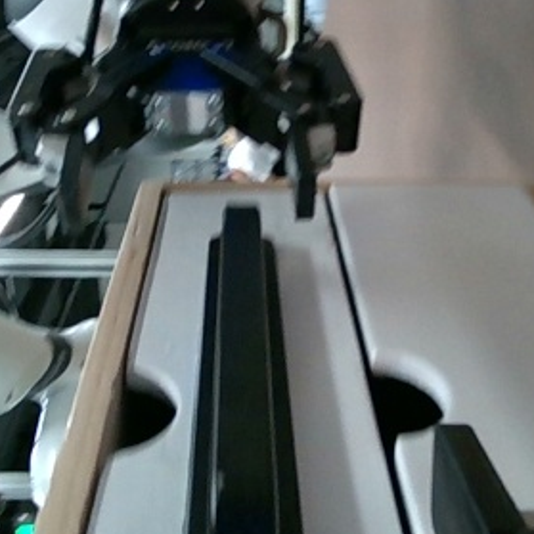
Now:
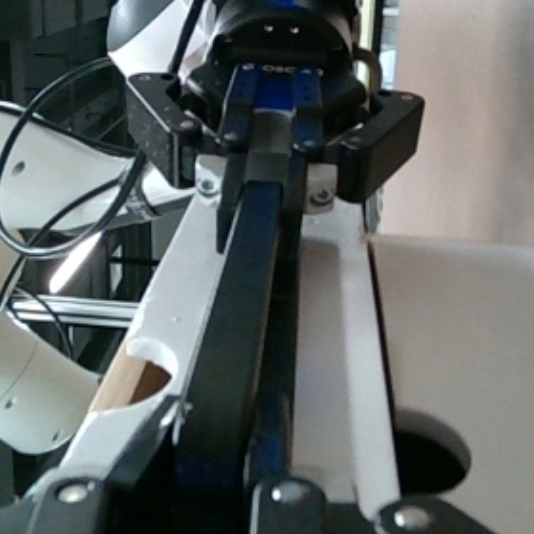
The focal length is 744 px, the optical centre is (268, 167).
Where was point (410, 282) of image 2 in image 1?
[370, 228]
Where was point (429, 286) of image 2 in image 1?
[389, 231]
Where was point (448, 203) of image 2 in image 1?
[388, 137]
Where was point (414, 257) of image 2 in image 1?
[371, 203]
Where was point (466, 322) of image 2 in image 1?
[427, 265]
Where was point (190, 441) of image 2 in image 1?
moved
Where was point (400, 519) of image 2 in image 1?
on the gripper
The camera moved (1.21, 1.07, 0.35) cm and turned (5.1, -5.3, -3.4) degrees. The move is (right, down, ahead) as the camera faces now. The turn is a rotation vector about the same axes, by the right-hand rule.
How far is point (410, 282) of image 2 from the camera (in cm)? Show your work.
In image 1: (370, 228)
Lens distortion: small
Corrected for the turn = (370, 228) rotated by (-5.1, 5.3, 3.4) degrees = (437, 305)
Disparity in x = 437 - 410 = 27 px
Pixels from centre = 437 - 268 = 169 px
Depth = (focal length * move right - pixels from centre * move ahead) / disparity = (744 * 1.21 - 169 * 0.35) / 27 = (900.24 - 59.15) / 27 = 841.09 / 27 = 31.2 cm
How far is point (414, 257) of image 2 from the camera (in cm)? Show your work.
In image 1: (371, 203)
Lens distortion: small
Corrected for the turn = (371, 203) rotated by (-5.1, 5.3, 3.4) degrees = (439, 279)
Disparity in x = 439 - 414 = 25 px
Pixels from centre = 439 - 268 = 171 px
Depth = (focal length * move right - pixels from centre * move ahead) / disparity = (744 * 1.21 - 171 * 0.35) / 25 = (900.24 - 59.85) / 25 = 840.39 / 25 = 33.6 cm
